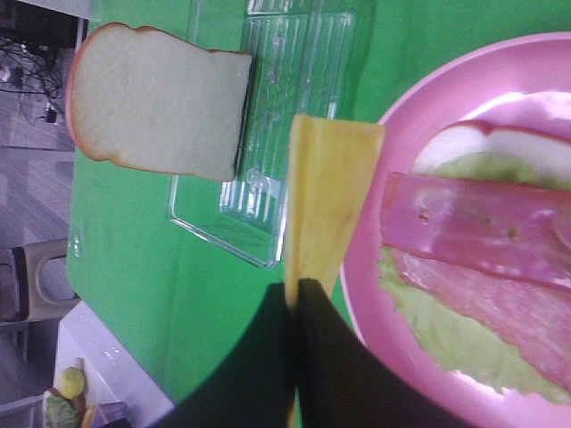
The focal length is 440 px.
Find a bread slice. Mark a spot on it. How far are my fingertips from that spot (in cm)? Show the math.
Where the fingertips would meet: pixel (285, 313), depth ≈ 12.0 cm
Bread slice: pixel (155, 100), depth ≈ 32.4 cm
Ahead = object depth - fingertip depth = 32.4 - 12.0 = 20.4 cm
Right of the fingertips ≈ -9.4 cm
Down from the fingertips ≈ -10.2 cm
Straight-line distance = √(ahead² + right² + down²) = √(20.4² + (-9.4)² + (-10.2)²) = 24.7 cm
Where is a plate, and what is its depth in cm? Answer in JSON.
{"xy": [512, 82], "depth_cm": 22.0}
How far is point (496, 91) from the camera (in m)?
0.23
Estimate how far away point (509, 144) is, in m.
0.21
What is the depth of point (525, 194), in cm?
19.8
